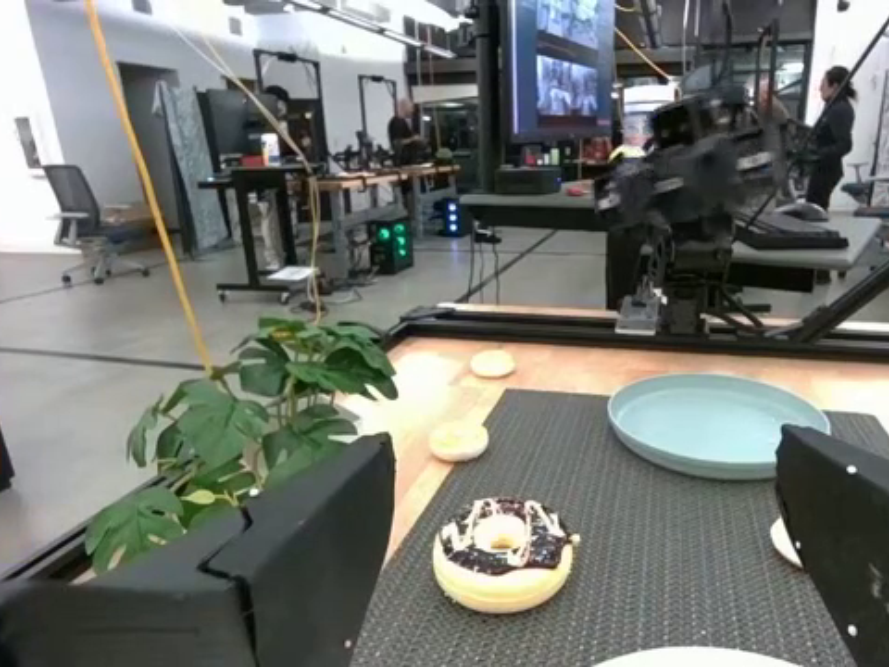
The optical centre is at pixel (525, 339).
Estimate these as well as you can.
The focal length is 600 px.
Question: With axes x right, y down, z forward, give the vector in millimeters that goes from the camera to the donut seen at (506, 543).
Answer: (-11, 120, 354)

Question: Using the camera axes x right, y down, z forward, what are the x, y, z coordinates of the potted green plant in millimeters?
Answer: (-172, 60, 348)

